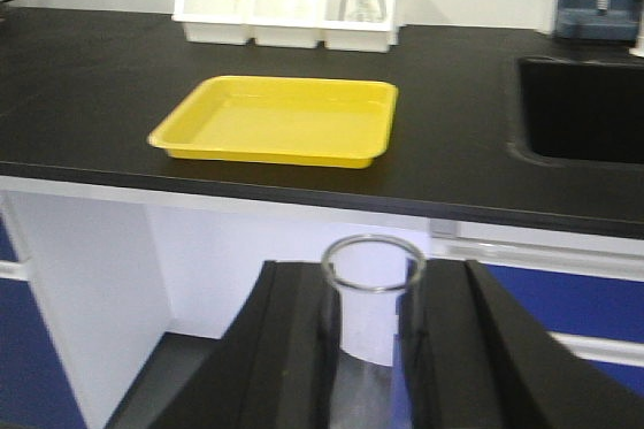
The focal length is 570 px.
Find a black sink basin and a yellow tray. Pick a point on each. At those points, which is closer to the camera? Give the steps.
Black sink basin: at (587, 110), depth ≈ 117.2 cm
Yellow tray: at (248, 119), depth ≈ 92.5 cm
Depths: 92.5 < 117.2
Closer: yellow tray
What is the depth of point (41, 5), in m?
1.541
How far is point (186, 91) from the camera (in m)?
1.030
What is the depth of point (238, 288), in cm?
139.7
